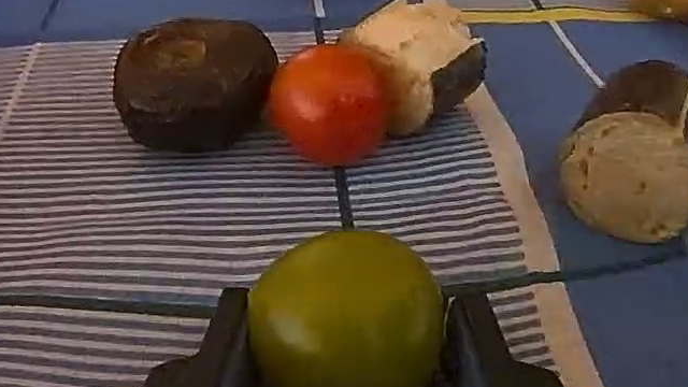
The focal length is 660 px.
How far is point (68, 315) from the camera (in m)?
0.121
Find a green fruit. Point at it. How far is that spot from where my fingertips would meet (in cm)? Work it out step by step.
Where the fingertips would meet: at (348, 309), depth ≈ 13.1 cm
Green fruit: at (346, 317), depth ≈ 9.8 cm
Forward = object depth - fingertip depth = 9.8 - 13.1 = -3.3 cm
Right of the fingertips ≈ 0.0 cm
Down from the fingertips ≈ -0.7 cm
Straight-line distance = sqrt(forward^2 + right^2 + down^2) = sqrt((-3.3)^2 + 0.0^2 + (-0.7)^2) = 3.4 cm
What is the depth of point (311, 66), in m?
0.150
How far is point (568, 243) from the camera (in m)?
0.139
